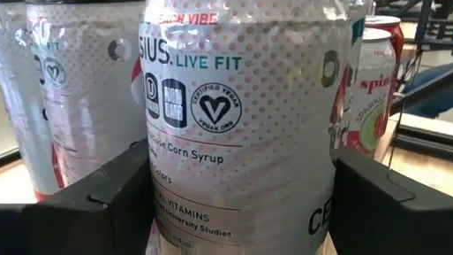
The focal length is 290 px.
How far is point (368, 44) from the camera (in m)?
0.19
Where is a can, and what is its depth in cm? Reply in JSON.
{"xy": [245, 38], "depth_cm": 5.8}
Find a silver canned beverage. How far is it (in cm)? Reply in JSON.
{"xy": [2, 11], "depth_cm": 12.7}
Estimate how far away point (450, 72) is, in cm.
47.7
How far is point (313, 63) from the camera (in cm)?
6.2
